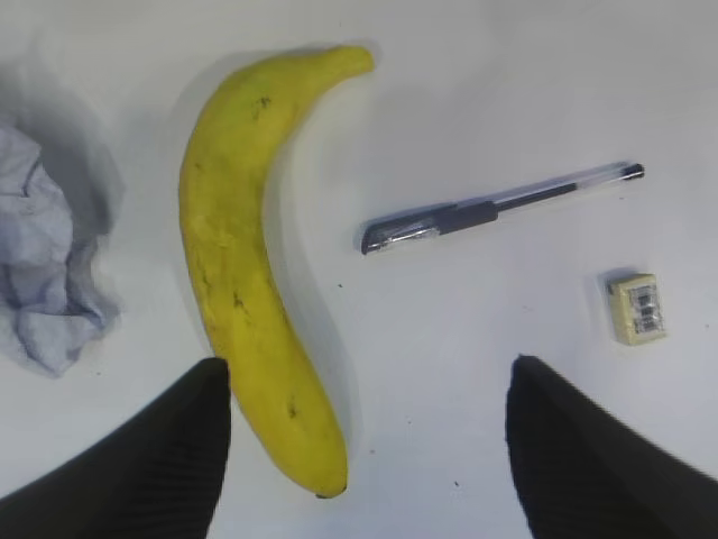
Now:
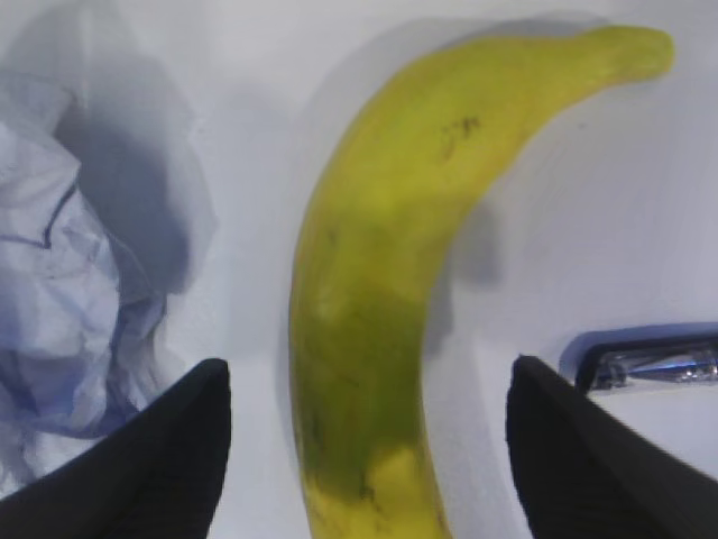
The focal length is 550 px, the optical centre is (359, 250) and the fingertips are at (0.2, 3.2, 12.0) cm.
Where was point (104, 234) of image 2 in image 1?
[59, 187]
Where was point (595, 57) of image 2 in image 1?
[329, 63]
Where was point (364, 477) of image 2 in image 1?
[235, 295]
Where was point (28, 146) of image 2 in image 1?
[10, 137]
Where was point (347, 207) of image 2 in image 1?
[204, 151]
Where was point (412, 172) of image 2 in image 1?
[238, 128]
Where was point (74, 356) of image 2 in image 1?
[45, 265]
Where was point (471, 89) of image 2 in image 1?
[263, 83]
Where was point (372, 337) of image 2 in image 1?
[230, 220]
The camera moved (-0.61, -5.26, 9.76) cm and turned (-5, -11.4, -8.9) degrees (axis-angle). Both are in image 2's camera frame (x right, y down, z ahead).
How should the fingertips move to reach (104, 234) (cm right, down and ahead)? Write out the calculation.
Same point in image 1: (59, 187)
Lens distortion: small
Without the rotation = (59, 187) rotated by (5, 11.4, 8.9) degrees = (200, 110)
Parallax in y = 110 − 234 = -124 px
Pixels from centre = 110 − 250 = -140 px
Depth = (focal length × move down − pixels from centre × move ahead) ÷ parallax = (550 × (-5.26) − (-140) × 9.76) ÷ (-124) = (-2893 − (-1366.4)) ÷ (-124) = -1526.6 ÷ (-124) = 12.3 cm
Right of the camera = (x − centre x) × depth ÷ focal length = (104 − 359) × 12.3 ÷ 550 = -5.7 cm
Down from the camera = (y − centre y) × depth ÷ focal length = (234 − 250) × 12.3 ÷ 550 = -0.4 cm
Offset = (right, down, depth) − fingertips = (-5.7, -0.4, 12.3) − (0.2, 3.2, 12.0) = (-5.9, -3.6, 0.3) cm
Between the fingers? no
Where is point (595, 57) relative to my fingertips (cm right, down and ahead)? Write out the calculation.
Same point in image 1: (329, 63)
Lens distortion: small
Without the rotation = (329, 63) rotated by (5, 11.4, 8.9) degrees = (474, 11)
Parallax in x = 474 − 595 = -121 px
Pixels from centre = 474 − 359 = 115 px
Depth = (focal length × move right − pixels from centre × move ahead) ÷ parallax = (550 × (-0.61) − 115 × 9.76) ÷ (-121) = (-335.5 − 1122.4) ÷ (-121) = -1457.9 ÷ (-121) = 12.0 cm
Right of the camera = (x − centre x) × depth ÷ focal length = (595 − 359) × 12.0 ÷ 550 = 5.1 cm
Down from the camera = (y − centre y) × depth ÷ focal length = (57 − 250) × 12.0 ÷ 550 = -4.2 cm
Offset = (right, down, depth) − fingertips = (5.1, -4.2, 12.0) − (0.2, 3.2, 12.0) = (4.9, -7.4, 0.0) cm
Between the fingers? no
